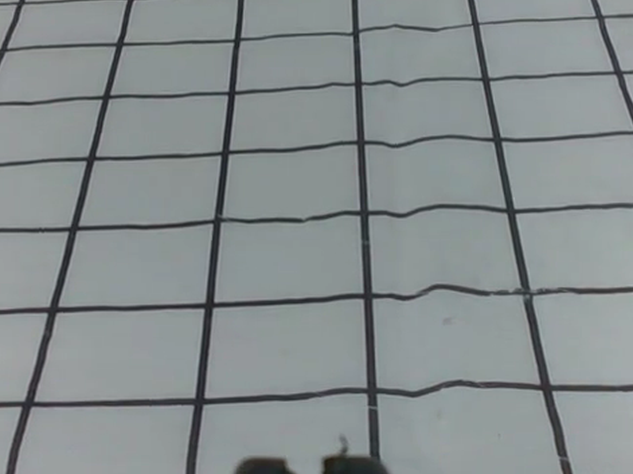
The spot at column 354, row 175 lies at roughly 404 millimeters from the camera.
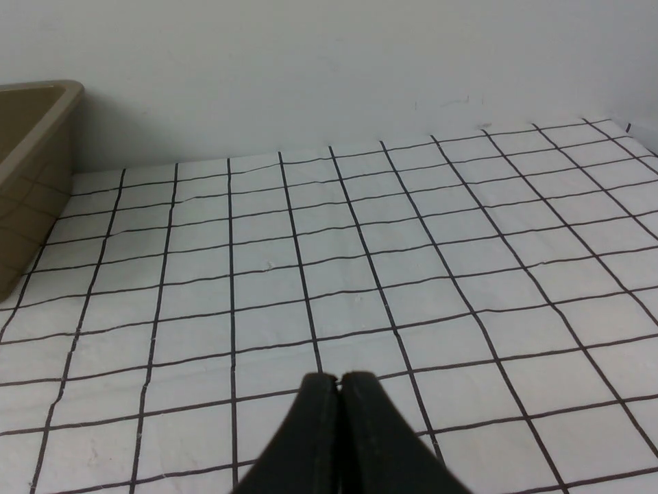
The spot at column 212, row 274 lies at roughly 431 millimeters from the camera.
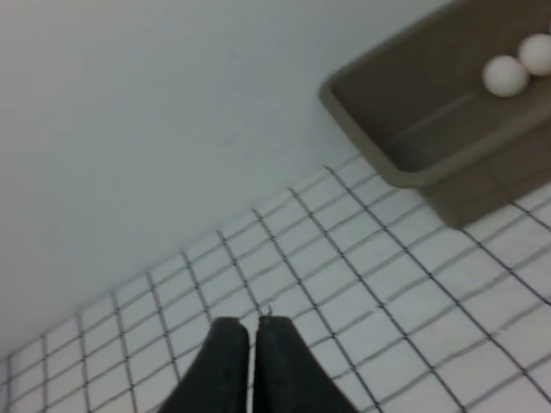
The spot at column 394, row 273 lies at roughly 533 millimeters from the camera.
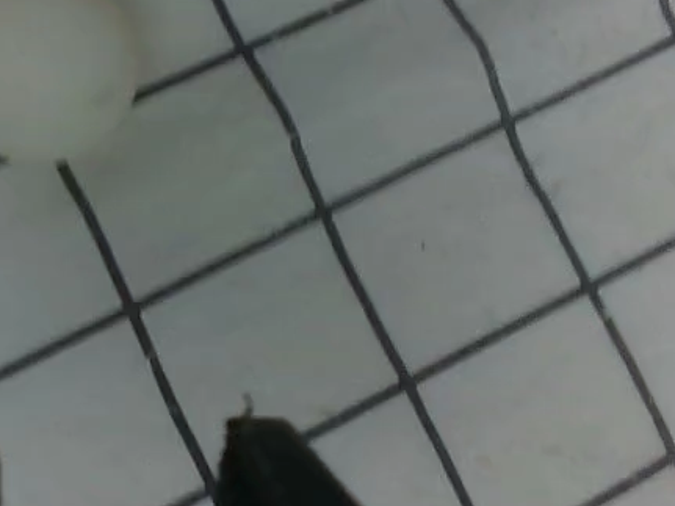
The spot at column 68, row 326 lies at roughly 283 millimeters from the camera.
